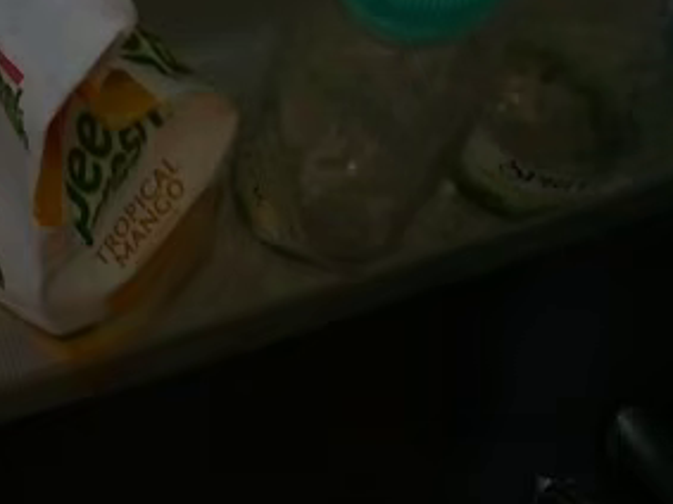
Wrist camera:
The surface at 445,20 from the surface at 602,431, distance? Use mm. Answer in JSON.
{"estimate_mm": 524}
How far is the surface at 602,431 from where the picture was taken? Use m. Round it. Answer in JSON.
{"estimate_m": 0.65}
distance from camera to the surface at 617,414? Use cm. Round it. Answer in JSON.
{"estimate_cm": 66}
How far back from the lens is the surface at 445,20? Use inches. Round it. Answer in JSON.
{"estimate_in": 7}
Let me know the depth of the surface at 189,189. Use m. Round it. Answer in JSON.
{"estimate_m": 0.21}
